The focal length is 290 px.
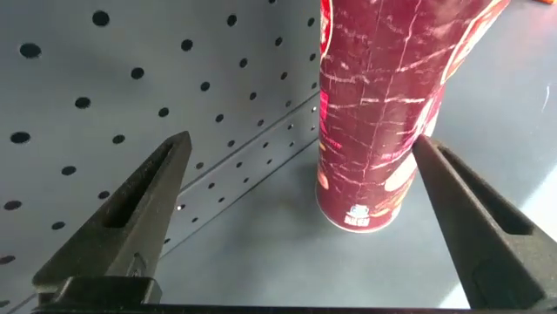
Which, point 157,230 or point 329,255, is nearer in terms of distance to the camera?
point 157,230

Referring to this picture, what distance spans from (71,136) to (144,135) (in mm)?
31

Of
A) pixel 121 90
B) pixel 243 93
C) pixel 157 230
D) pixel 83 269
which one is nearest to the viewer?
pixel 83 269

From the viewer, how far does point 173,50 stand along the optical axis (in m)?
0.128

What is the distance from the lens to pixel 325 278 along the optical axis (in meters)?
0.187

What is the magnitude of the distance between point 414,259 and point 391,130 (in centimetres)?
11.4

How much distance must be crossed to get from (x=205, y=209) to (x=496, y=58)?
1.156 ft

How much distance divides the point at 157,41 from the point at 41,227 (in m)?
0.105

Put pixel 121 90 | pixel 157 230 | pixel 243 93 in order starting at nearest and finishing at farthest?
pixel 157 230 → pixel 121 90 → pixel 243 93

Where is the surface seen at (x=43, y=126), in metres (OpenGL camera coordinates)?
(-0.092, 0.013, -0.110)

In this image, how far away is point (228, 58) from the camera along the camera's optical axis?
0.149m

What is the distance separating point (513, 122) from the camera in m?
0.263

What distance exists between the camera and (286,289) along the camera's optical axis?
0.604 ft

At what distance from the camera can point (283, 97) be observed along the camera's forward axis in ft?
0.646

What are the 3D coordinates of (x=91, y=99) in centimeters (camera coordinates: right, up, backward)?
(-7.8, 2.5, -11.7)

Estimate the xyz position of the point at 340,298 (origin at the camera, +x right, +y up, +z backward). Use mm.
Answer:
(39, -88, -180)

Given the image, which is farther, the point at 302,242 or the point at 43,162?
the point at 302,242

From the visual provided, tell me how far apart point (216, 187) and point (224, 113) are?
0.059 metres

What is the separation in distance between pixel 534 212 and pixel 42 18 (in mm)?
306

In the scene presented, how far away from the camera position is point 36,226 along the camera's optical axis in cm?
13.4

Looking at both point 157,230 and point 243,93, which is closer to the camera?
point 157,230

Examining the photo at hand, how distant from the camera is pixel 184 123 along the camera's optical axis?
0.510 feet

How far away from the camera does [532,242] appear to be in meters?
0.074
